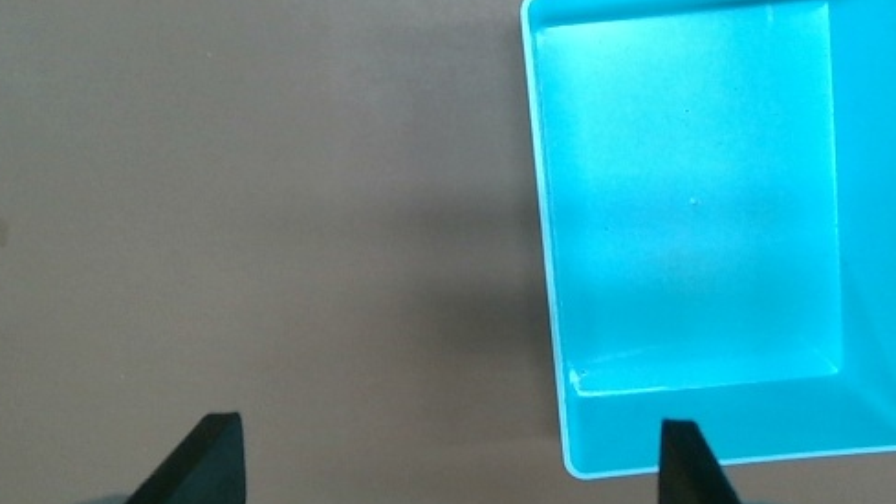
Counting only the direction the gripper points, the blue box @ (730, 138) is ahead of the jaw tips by 378mm.
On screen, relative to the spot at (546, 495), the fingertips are higher.
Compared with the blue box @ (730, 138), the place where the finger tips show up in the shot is lower.
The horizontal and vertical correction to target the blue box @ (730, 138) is 184mm to the right and 47mm up.
